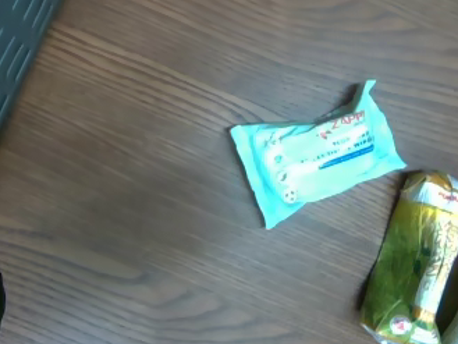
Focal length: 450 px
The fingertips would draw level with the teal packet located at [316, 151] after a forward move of 23.5 centimeters.
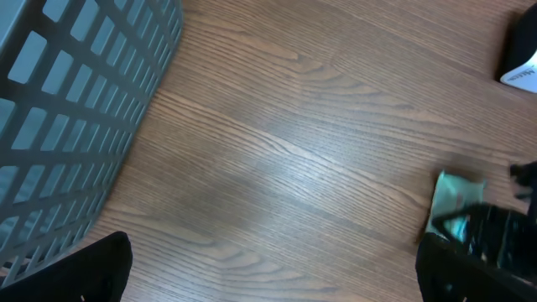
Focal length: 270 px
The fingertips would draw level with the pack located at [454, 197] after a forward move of 25.0 centimeters.
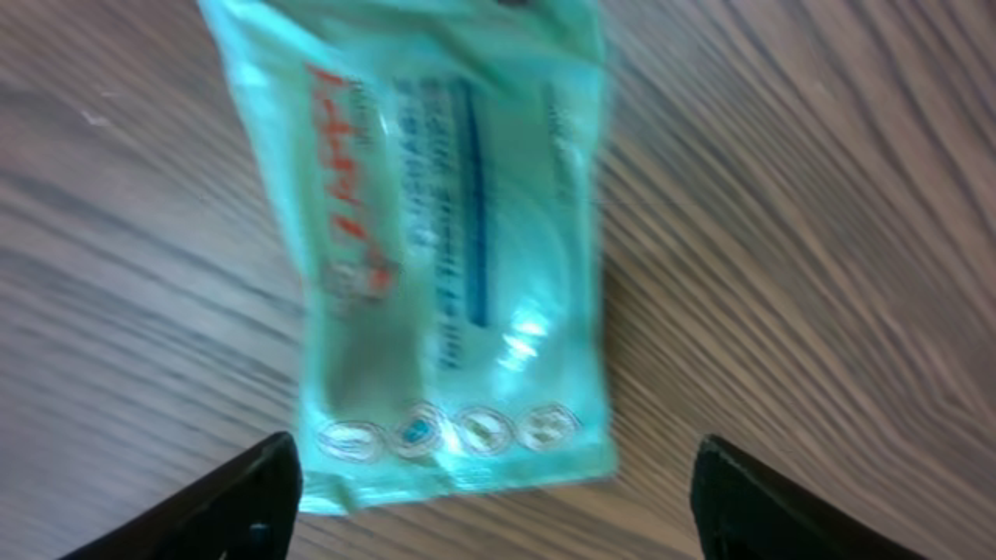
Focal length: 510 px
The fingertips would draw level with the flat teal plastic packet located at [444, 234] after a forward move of 3.9 centimeters.
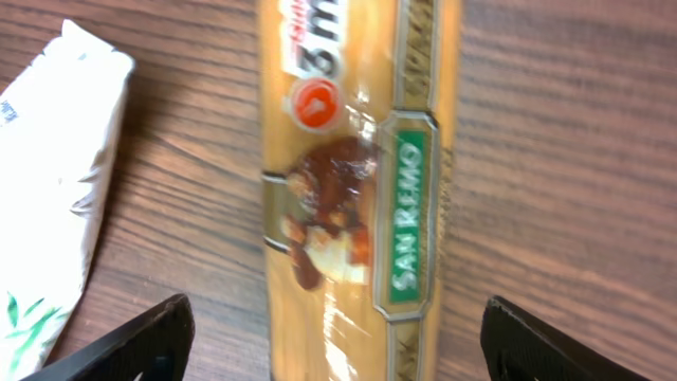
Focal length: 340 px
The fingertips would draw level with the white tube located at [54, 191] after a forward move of 4.7 centimeters.
